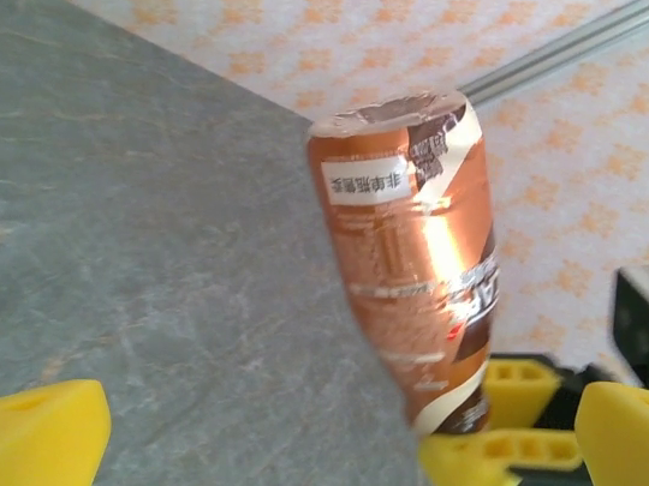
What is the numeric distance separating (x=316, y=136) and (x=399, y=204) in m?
0.035

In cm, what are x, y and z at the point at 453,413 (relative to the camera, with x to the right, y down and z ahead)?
(5.1, 6.8, 18.8)

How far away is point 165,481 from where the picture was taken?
0.378 metres

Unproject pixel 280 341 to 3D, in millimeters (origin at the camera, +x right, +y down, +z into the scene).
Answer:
(-50, 112, 545)

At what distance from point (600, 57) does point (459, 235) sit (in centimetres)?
72.6

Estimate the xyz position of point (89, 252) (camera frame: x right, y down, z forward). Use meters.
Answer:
(-0.191, 0.008, 0.387)

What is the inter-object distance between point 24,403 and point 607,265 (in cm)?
75.2

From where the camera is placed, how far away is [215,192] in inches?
21.07

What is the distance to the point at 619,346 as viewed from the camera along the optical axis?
0.209m

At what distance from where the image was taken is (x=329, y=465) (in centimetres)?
54.6

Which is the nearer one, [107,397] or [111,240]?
[107,397]

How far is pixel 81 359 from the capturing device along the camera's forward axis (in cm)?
35.5

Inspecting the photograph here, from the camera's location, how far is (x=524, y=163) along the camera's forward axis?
75.2 cm

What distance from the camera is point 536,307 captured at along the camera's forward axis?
724 mm

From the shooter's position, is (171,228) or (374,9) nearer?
(171,228)

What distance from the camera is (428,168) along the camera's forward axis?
0.142 metres

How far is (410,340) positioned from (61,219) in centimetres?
32.3

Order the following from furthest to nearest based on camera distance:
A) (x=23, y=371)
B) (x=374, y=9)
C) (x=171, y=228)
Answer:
1. (x=374, y=9)
2. (x=171, y=228)
3. (x=23, y=371)

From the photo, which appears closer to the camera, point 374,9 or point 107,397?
point 107,397

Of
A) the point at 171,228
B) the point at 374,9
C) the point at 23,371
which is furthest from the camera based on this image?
the point at 374,9

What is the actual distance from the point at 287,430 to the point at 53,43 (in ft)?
1.439

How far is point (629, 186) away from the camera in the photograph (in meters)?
0.666

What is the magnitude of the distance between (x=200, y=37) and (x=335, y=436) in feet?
1.637
